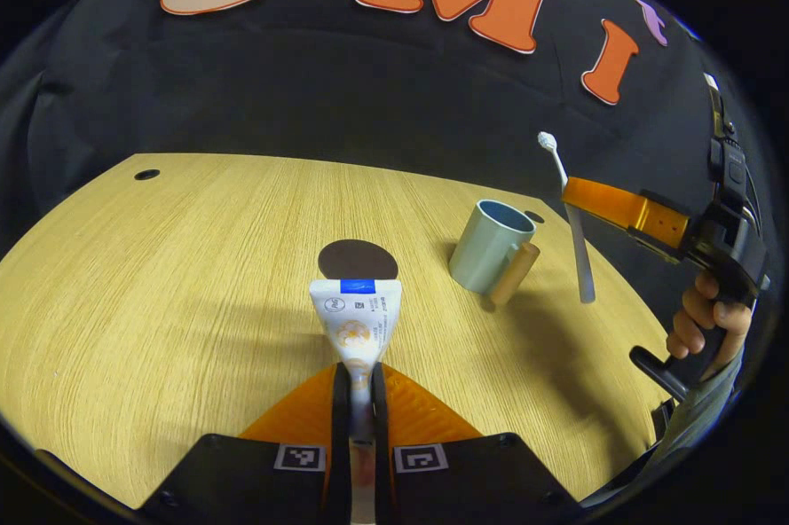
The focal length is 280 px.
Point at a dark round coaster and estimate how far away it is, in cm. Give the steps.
Location: (358, 260)
Edges: (318, 259), (394, 259)
Size in pixels = 394 - 318 = 76 px
Physical size ≈ 9.9 cm
Distance = focal length × physical size / size in pixels = 280 × 9.9 / 76 = 36.5 cm
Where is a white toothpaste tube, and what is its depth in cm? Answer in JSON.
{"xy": [355, 321], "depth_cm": 13.3}
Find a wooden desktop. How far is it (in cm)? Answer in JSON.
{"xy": [163, 294], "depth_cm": 24.9}
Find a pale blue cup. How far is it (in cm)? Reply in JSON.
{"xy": [491, 245], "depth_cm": 29.7}
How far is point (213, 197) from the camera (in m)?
0.431
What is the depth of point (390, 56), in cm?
46.4
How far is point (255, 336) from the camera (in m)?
0.236
